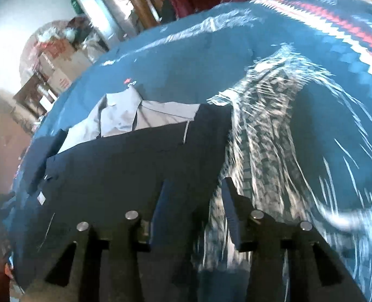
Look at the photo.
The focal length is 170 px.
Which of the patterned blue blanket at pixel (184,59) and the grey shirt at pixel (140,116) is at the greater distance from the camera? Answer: patterned blue blanket
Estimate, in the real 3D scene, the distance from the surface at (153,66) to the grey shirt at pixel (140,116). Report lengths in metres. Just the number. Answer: 0.217
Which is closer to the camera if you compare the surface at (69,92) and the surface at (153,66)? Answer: surface at (153,66)
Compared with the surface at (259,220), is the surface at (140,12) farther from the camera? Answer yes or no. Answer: yes
